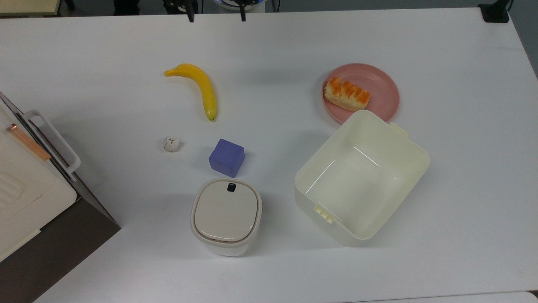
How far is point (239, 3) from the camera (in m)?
0.623
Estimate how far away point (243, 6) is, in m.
0.628
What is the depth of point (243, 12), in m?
0.643
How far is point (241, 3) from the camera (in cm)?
62.1
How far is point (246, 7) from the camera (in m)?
0.639
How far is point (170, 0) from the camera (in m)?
0.617
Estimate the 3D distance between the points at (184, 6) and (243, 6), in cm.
9.8
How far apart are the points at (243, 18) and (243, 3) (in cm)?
3.8
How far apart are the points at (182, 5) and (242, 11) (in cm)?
10.1
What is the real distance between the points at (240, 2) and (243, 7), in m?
0.013
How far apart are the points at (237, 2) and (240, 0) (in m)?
0.007
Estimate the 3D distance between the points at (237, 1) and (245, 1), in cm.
1.3
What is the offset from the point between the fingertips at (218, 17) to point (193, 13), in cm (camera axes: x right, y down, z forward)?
-4.3, -0.4, -1.0
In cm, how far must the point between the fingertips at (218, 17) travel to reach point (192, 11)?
4.6
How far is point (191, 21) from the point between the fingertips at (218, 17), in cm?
4.8
